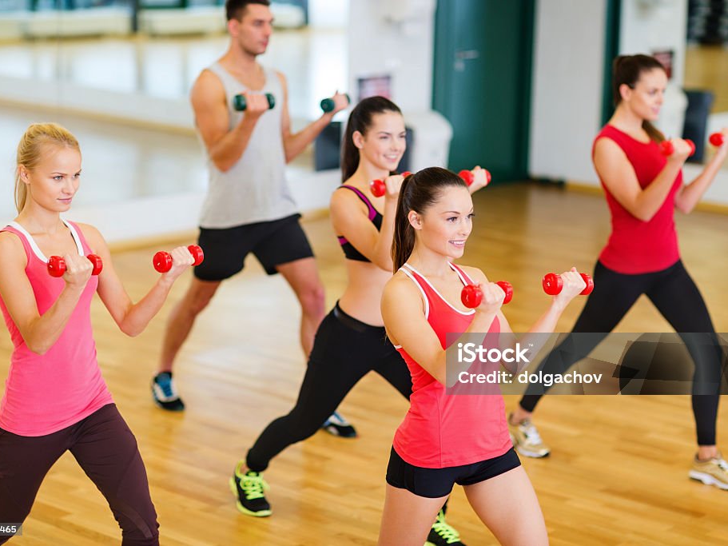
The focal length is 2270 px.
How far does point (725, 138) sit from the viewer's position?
7.52 m

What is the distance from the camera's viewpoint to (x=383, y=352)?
680 cm

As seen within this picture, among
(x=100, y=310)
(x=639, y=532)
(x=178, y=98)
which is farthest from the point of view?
(x=178, y=98)

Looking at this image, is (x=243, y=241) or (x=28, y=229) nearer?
(x=28, y=229)

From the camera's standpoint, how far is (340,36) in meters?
16.3

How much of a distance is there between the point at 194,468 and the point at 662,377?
86.5 inches

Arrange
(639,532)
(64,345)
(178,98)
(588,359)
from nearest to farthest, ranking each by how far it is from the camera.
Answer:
(64,345), (639,532), (588,359), (178,98)

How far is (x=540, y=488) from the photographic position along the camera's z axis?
309 inches

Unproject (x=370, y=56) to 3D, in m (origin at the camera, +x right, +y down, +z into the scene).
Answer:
(0.05, -1.58, 16.62)

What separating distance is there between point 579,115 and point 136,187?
203 inches

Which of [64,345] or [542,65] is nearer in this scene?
[64,345]

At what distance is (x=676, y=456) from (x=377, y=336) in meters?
2.06

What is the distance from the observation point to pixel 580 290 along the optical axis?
16.1 ft

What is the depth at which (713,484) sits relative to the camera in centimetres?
790

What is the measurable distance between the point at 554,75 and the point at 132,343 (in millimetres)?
8714

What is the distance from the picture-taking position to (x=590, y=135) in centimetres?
1881

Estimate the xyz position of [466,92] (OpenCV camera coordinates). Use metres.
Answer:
(0.83, -1.46, 18.36)

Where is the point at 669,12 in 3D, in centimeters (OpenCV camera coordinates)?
(243, -207, 1809)

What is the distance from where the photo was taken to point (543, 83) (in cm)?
1914

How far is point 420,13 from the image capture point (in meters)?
16.6

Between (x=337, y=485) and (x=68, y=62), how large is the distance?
6747 millimetres

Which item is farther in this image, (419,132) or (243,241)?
(419,132)

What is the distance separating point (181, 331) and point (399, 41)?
797 cm
